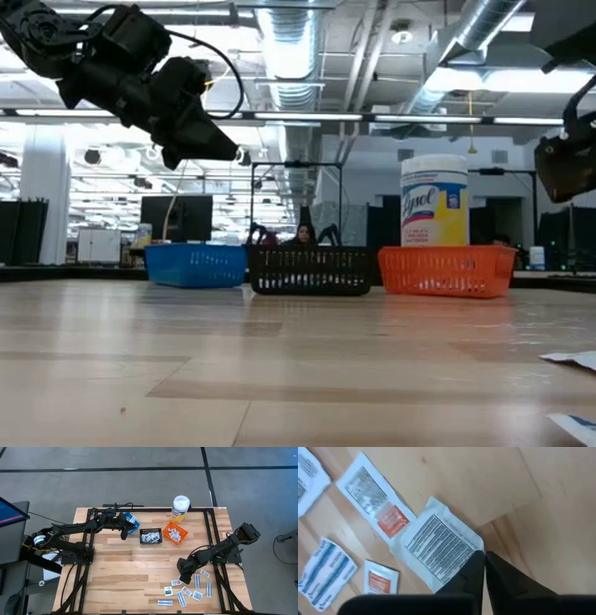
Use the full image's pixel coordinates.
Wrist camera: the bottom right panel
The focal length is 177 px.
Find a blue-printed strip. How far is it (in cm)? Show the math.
Pixel: (323, 571)
Endpoints: (308, 562), (341, 588)
Span in the image = sqrt((341 - 308)^2 + (588 - 562)^2) = 42 px
True span: about 3.9 cm
Depth = focal length * true span / span in the image = 177 * 3.9 / 42 = 16.4 cm
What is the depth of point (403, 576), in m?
0.135
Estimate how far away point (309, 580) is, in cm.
16.9
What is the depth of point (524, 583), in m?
0.066
